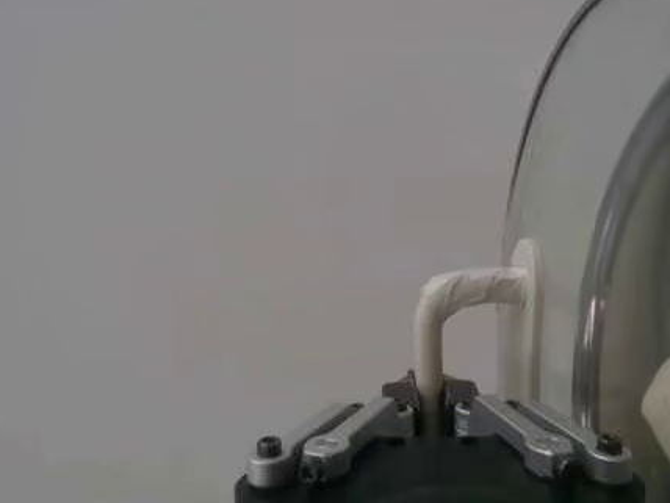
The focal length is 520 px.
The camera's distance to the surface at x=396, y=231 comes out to 54.4 cm.
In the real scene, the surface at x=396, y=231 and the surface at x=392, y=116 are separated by 12.5 cm, point to point.
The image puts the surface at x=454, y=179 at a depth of 54.7 cm.
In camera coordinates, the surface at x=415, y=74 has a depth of 56.4 cm.
